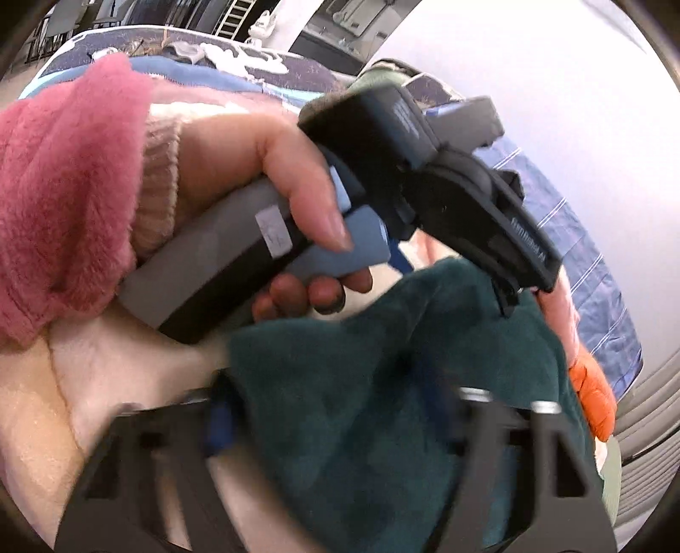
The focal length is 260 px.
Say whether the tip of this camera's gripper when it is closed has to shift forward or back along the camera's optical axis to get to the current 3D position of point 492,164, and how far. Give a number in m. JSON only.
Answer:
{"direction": "forward", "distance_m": 0.778}

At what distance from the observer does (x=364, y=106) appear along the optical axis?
2.68 inches

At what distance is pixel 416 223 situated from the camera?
100 mm

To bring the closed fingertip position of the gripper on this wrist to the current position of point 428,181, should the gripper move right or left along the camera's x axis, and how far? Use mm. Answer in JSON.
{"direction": "right", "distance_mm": 31}

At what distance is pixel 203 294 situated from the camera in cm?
8.8

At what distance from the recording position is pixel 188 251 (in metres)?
0.081

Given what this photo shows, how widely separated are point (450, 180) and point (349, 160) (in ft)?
0.117

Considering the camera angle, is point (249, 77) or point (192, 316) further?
point (249, 77)

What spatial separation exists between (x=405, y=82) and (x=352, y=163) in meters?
1.464

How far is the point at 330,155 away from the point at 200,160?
1.82 inches

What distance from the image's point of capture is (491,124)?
4.42 inches

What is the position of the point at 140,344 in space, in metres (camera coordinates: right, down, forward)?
(-0.083, 0.028, 0.084)

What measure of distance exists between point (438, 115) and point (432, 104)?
1305 millimetres

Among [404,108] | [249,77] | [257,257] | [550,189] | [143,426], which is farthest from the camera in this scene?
[550,189]

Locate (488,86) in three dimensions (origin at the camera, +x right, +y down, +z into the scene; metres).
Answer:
(0.812, -1.029, 0.930)

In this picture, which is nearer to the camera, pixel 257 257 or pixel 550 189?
pixel 257 257

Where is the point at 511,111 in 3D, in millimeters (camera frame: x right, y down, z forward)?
(888, -849, 895)

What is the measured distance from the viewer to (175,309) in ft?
0.272

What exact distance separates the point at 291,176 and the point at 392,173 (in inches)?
1.37

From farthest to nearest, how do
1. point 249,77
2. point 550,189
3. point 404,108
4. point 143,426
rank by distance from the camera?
point 550,189, point 249,77, point 404,108, point 143,426

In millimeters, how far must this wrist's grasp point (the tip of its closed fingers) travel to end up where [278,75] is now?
733

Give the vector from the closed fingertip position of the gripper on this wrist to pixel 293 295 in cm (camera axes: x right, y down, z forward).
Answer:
(-1.9, -2.9, -2.6)

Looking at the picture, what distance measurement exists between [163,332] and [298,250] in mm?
64

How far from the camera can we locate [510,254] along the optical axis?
9.0 centimetres

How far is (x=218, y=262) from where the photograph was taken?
0.087 m

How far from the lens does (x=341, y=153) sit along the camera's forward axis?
0.083 metres

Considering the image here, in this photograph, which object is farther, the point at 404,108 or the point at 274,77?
the point at 274,77
